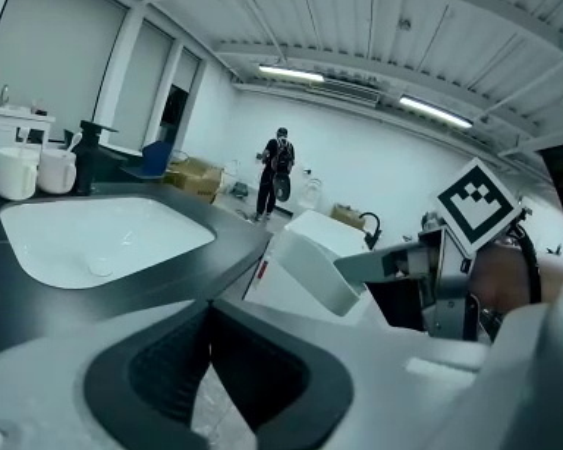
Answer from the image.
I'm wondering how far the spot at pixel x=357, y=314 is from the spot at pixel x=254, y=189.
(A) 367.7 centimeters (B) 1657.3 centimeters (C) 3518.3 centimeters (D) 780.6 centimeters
(A)
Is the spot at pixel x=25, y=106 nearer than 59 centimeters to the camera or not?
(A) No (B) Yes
(A)
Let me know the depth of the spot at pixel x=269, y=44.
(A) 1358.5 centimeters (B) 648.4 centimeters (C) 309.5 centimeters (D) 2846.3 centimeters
(C)
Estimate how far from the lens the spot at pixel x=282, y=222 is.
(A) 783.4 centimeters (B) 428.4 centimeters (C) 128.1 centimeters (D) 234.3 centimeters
(B)
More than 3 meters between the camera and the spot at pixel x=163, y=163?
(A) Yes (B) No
(B)
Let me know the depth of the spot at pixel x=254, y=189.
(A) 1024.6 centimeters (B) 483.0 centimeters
(B)
